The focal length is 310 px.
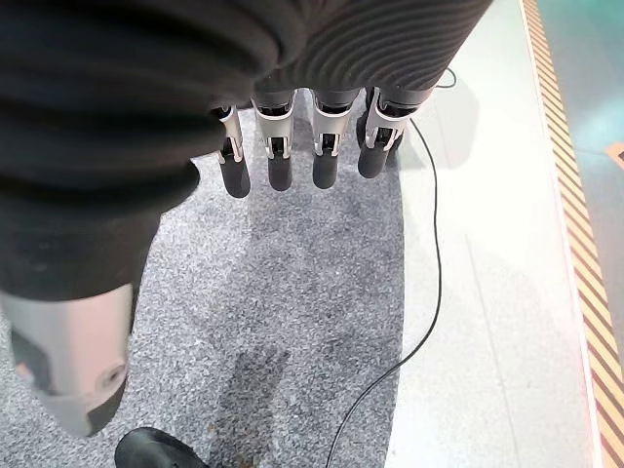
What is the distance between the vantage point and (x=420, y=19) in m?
0.06

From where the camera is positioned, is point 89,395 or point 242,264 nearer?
point 89,395

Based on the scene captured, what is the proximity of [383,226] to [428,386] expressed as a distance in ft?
1.12

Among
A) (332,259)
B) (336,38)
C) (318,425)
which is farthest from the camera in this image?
(332,259)

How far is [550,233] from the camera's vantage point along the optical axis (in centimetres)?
82.9

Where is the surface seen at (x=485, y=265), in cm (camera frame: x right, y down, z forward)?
(44.1, 3.9, 73.5)

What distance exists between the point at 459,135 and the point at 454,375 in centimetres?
72.5

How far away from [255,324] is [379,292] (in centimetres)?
26.2

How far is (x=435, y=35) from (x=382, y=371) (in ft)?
1.91

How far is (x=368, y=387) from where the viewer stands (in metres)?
0.55

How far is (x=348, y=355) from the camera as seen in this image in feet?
1.86

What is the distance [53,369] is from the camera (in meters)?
0.06

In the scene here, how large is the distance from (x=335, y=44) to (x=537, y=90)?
1.55 m

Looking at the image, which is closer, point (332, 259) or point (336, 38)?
point (336, 38)

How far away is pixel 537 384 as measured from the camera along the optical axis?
62.0 cm

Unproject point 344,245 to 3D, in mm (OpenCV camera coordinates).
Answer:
(103, -8, 677)

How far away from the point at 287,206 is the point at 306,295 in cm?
21.5

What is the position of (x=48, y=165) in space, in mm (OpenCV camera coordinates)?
(-32, -11, 40)

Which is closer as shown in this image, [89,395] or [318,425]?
[89,395]

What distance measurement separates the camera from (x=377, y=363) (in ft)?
1.87

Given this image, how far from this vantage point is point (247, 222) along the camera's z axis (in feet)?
2.15

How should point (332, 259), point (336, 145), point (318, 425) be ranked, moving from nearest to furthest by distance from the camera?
point (336, 145)
point (318, 425)
point (332, 259)

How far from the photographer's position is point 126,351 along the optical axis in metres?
0.07
